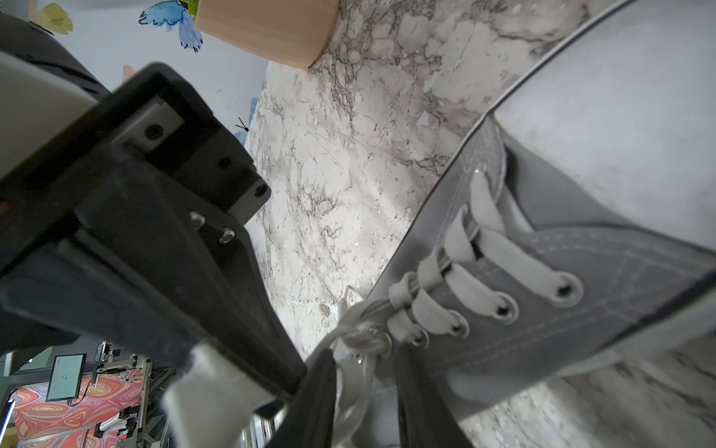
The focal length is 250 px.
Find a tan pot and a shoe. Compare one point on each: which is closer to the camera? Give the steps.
Tan pot: at (284, 30), depth ≈ 26.5 cm
Shoe: at (550, 271), depth ≈ 6.8 cm
Depths: 6.8 < 26.5
Closer to the camera: shoe
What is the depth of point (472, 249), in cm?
8.6
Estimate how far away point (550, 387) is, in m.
0.100
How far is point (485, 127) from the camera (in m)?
0.100
